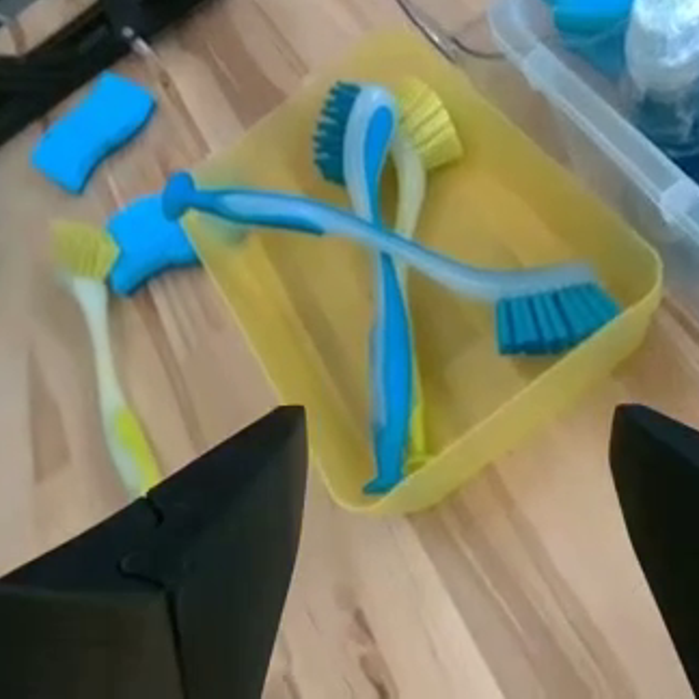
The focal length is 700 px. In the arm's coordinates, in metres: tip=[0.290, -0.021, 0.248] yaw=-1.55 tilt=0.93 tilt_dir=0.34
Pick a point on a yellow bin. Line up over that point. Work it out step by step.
Yellow bin: pixel (607, 344)
Going straight down, the gripper lands at: (648, 600)
Error right in the image ≈ 0.002 m
Error up in the image ≈ 0.106 m
Image right, in the arm's axes = (cos(yaw), sin(yaw)) = (cos(-1.55), sin(-1.55)) = (0.021, -1.000)
Image up, in the arm's axes = (-sin(yaw), cos(yaw)) = (1.000, 0.021)
Move = error right × image right + error up × image up = 0.002 × (0.021, -1.000) + 0.106 × (1.000, 0.021) = (0.106, 0.000) m
Goal = tip + move = (0.290, -0.021) + (0.106, 0.000) = (0.396, -0.021) m
Distance to move = √(0.106² + 0.000²) = 0.106 m
Lined up already (within 0.02 m)? 0.106 ≥ 0.02, so no
